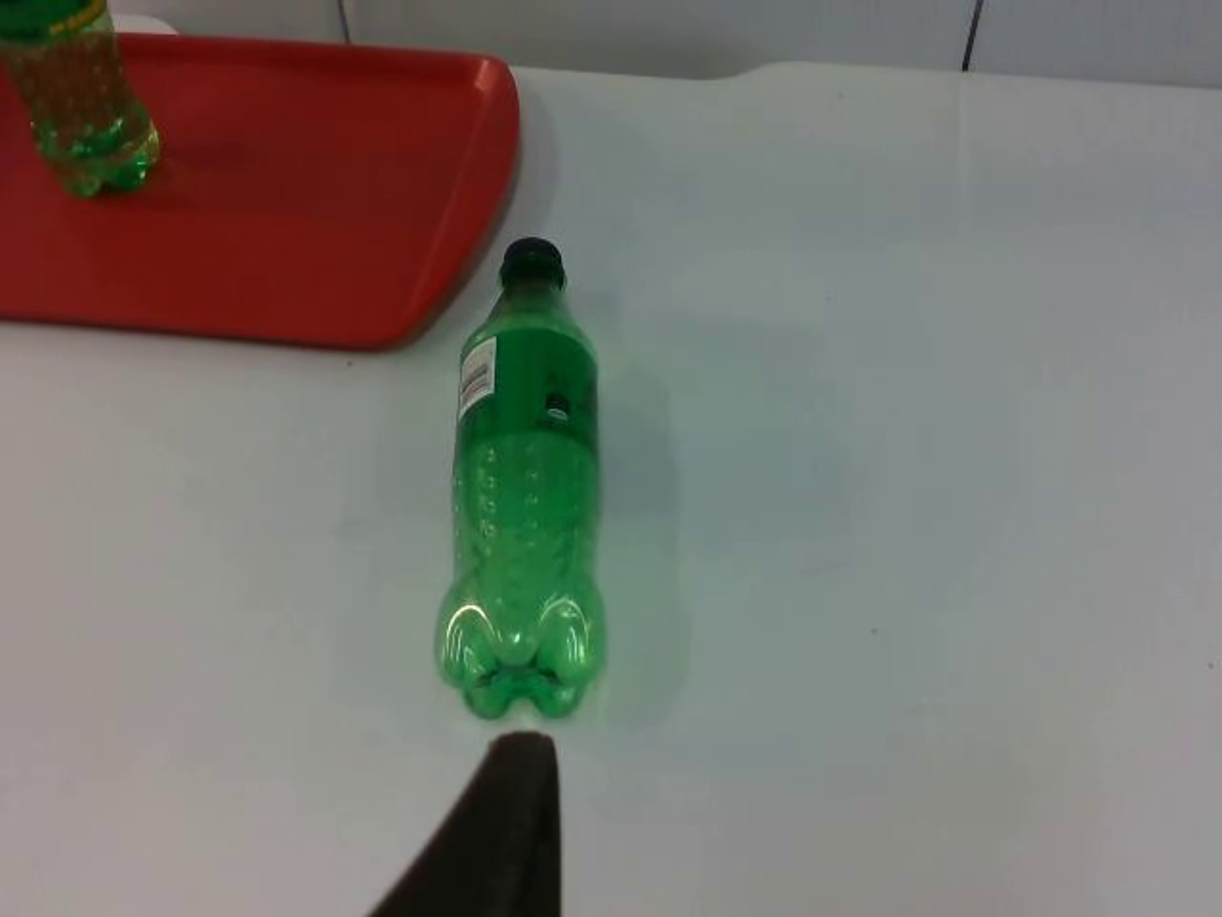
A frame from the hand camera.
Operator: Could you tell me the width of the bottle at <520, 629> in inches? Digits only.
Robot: 2.2
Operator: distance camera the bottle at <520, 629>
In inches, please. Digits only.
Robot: 16.0
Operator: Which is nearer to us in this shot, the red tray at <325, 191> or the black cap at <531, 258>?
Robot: black cap
